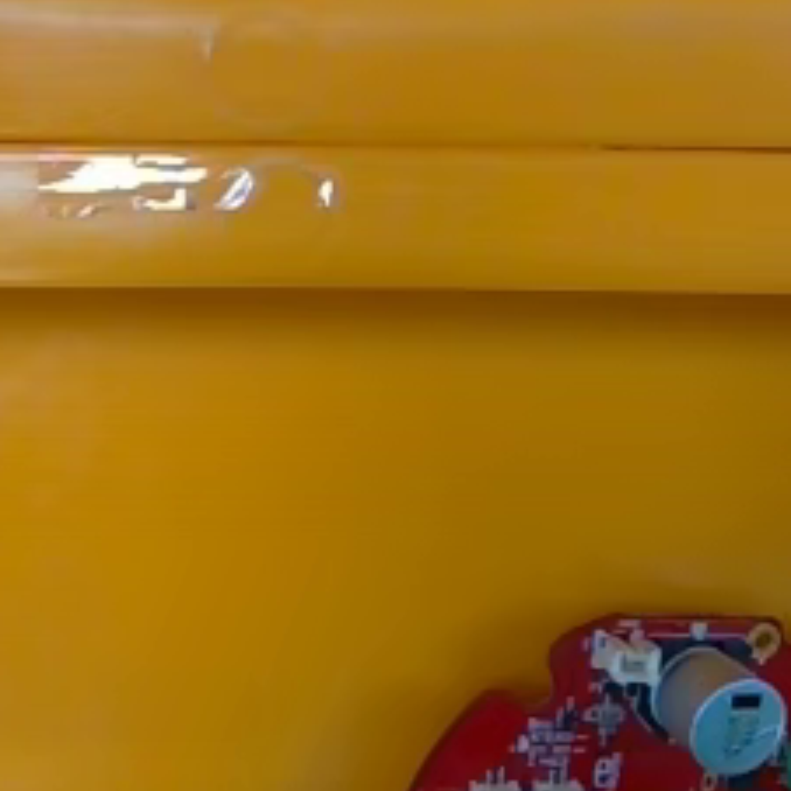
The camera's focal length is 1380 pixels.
The width across the silver cylindrical component at pixel 726,715 works out to 20 millimetres.
